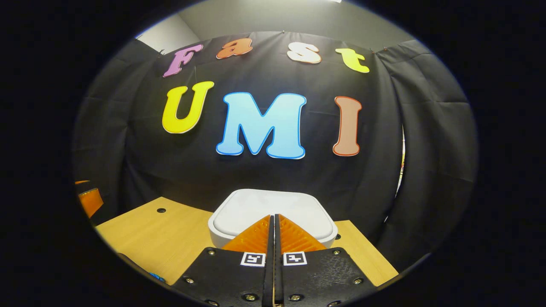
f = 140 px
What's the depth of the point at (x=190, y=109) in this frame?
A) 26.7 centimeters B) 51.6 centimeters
B
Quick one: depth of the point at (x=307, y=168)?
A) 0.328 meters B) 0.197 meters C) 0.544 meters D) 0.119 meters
C
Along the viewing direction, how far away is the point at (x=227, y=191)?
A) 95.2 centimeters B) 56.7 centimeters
B
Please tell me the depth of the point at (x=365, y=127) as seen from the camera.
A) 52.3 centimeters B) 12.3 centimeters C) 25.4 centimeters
A
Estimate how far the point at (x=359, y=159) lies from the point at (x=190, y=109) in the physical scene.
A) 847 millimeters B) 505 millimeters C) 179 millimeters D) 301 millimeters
A
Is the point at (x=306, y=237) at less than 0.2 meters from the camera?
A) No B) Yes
B
